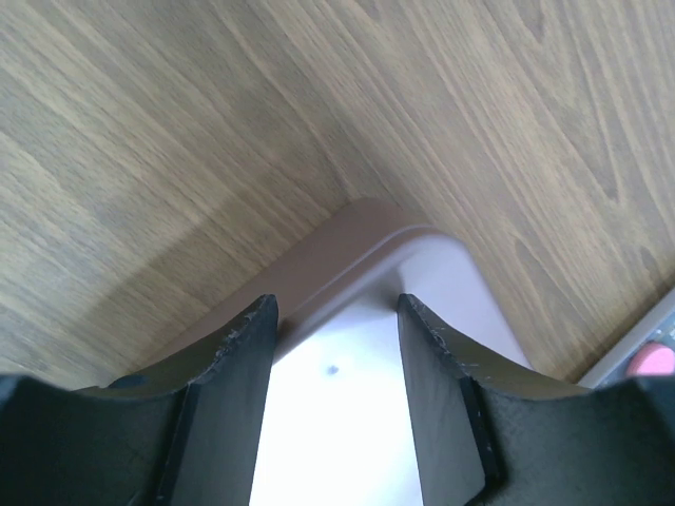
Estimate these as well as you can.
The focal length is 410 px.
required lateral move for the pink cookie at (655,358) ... right
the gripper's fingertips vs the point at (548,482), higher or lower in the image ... higher
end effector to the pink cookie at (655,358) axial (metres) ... 0.060
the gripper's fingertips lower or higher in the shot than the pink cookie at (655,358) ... higher
